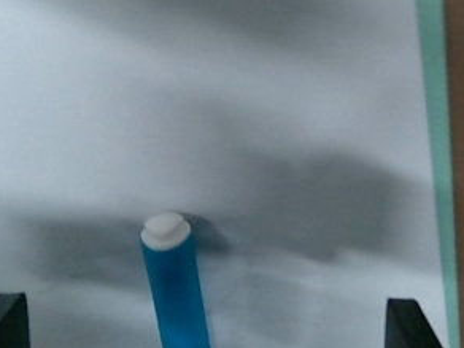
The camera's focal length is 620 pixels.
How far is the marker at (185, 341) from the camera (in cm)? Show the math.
True size ≈ 1.6 cm
Opposite edges: (161, 345), (209, 338)
Size in pixels = sqrt((209 - 161)^2 + (345 - 338)^2) = 49 px
Depth = focal length * true size / size in pixels = 620 * 1.6 / 49 = 20.2 cm
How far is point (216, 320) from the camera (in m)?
0.207
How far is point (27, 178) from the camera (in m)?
0.191
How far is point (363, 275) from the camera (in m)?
0.201
